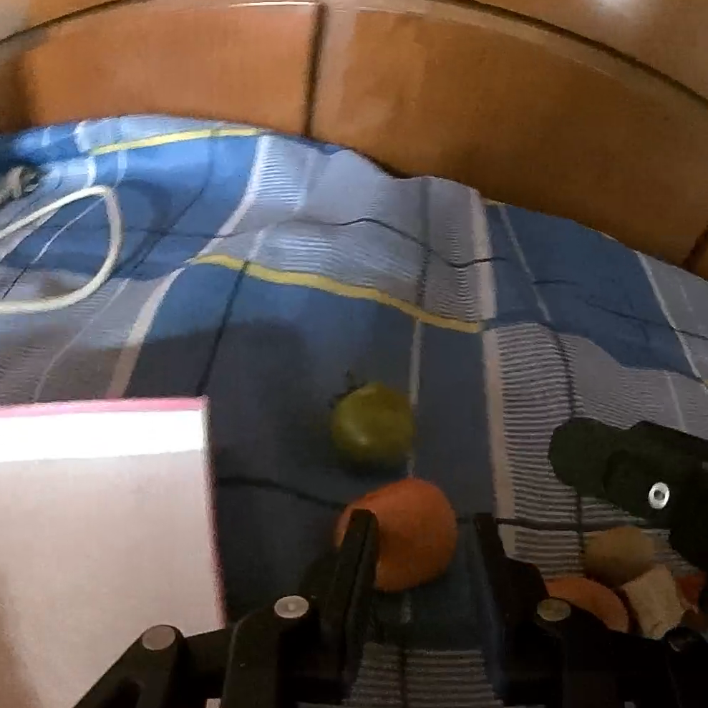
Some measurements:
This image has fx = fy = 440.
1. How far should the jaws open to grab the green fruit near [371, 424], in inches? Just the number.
1.3
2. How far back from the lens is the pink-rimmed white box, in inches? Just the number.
4.6
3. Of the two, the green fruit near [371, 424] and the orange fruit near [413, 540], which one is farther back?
green fruit
